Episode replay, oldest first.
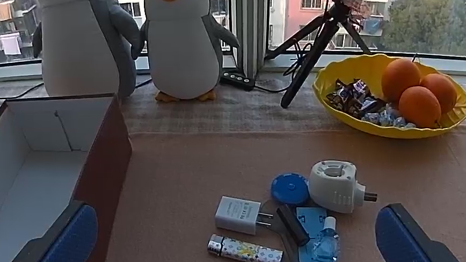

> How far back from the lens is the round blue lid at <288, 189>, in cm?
39.7
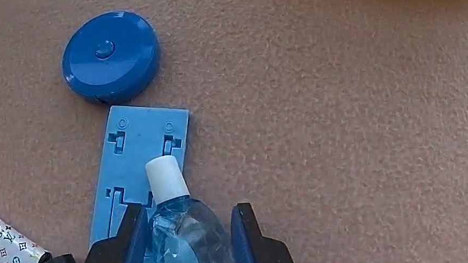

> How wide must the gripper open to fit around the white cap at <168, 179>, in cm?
1.3
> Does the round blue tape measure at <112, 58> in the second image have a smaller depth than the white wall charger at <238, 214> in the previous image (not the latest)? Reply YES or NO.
YES
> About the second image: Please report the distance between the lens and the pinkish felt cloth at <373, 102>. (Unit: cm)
13.5
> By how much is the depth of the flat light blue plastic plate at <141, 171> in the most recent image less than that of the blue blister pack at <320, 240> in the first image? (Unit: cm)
19.0
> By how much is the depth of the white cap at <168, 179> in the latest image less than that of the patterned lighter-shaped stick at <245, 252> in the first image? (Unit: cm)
20.7
